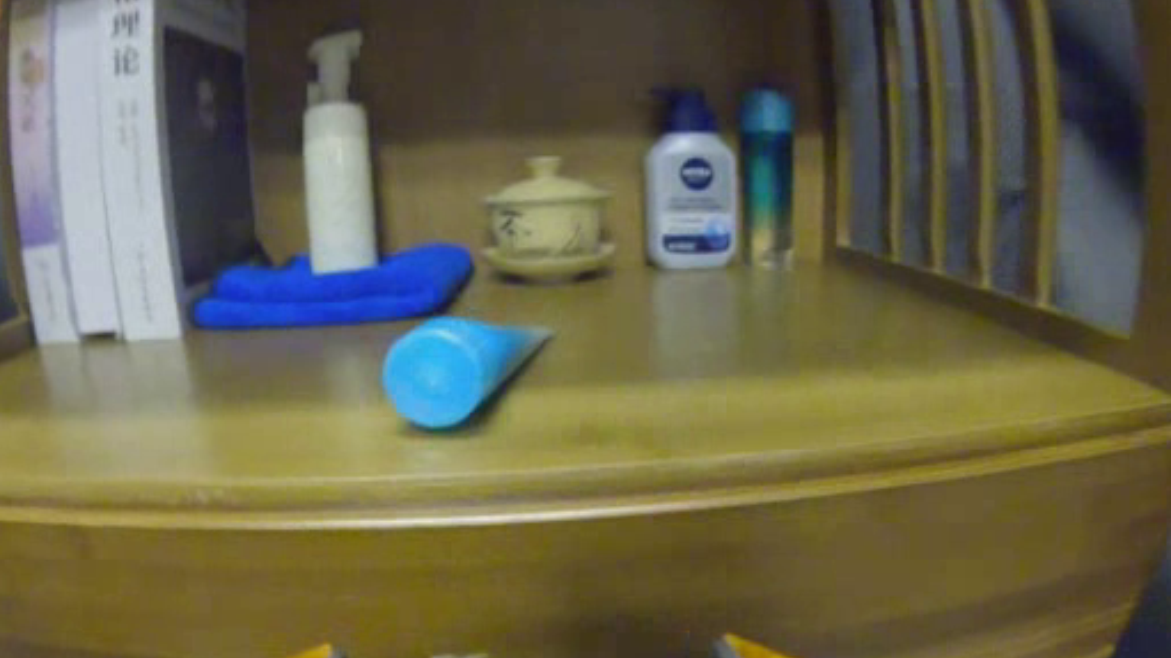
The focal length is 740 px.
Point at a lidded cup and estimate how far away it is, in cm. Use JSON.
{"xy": [546, 216], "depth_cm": 42.4}
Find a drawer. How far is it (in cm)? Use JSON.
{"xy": [507, 611], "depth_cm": 18.2}
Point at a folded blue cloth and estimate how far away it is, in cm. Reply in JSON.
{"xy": [335, 290], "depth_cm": 36.8}
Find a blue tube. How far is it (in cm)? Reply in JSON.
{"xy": [450, 370], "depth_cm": 20.6}
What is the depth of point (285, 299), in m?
0.365
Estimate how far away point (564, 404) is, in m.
0.233
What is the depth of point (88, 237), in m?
0.338
